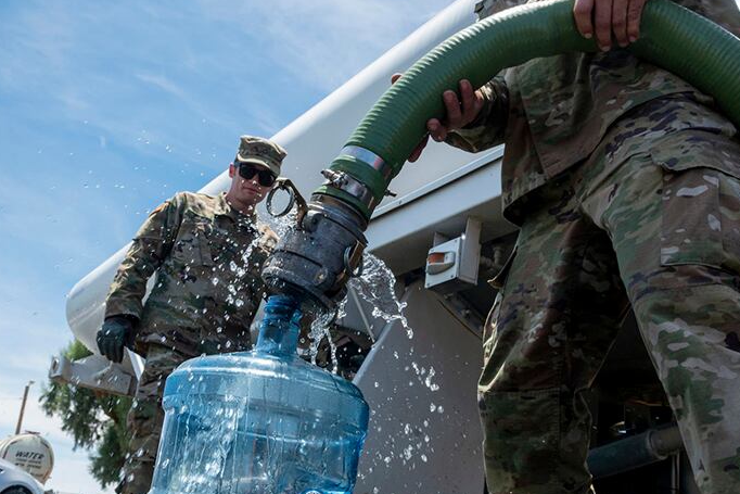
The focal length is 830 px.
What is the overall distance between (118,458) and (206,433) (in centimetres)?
2736

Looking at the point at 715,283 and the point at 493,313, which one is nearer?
the point at 715,283

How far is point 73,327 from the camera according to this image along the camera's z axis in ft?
24.8

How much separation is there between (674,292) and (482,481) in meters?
2.11

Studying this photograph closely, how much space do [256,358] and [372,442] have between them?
4.67 feet

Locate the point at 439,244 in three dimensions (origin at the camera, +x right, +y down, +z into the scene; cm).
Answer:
(27, -1, 318)

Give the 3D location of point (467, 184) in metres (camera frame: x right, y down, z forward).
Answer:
(0.36, -0.23, 3.11)

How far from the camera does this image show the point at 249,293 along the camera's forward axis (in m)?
4.24

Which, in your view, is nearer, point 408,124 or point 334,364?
point 408,124

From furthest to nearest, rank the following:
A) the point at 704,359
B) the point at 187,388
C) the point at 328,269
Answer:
1. the point at 187,388
2. the point at 328,269
3. the point at 704,359

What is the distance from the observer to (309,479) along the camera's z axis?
6.54ft

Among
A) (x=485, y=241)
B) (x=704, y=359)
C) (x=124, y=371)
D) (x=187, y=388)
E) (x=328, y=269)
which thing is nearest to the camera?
(x=704, y=359)

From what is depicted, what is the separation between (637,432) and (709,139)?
229 cm

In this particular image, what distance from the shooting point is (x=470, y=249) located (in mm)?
3075

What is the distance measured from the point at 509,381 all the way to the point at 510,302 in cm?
19

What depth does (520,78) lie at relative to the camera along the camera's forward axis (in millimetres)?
2095

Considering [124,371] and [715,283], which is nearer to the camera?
[715,283]

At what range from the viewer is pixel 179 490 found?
1904 millimetres

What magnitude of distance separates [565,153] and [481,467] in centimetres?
185

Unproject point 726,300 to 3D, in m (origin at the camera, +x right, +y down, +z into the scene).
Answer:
(0.58, 0.09, 1.35)

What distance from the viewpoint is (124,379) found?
6188 mm

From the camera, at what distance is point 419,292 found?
3.54 metres

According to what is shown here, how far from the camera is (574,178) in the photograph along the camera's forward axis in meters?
1.87
